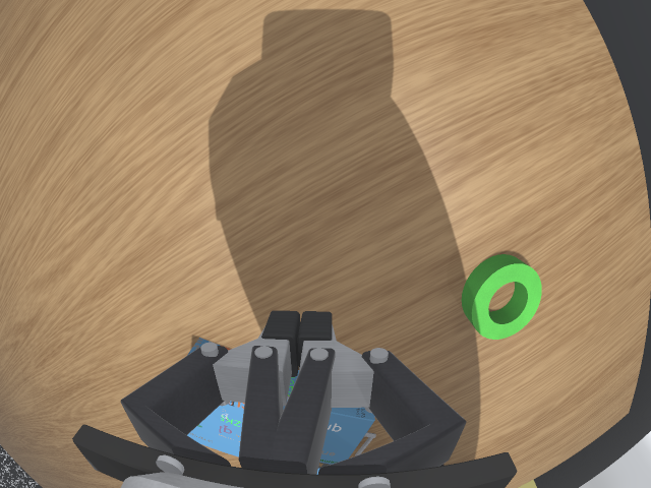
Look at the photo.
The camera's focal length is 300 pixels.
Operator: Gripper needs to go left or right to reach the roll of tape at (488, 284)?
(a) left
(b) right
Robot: b
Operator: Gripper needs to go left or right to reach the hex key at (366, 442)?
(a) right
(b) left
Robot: a
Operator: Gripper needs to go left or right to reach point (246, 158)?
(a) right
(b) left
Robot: b
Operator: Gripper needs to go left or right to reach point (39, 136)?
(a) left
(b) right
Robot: a
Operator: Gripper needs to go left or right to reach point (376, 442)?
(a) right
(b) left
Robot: a
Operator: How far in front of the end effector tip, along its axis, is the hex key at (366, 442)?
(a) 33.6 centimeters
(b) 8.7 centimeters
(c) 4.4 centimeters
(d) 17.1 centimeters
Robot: b
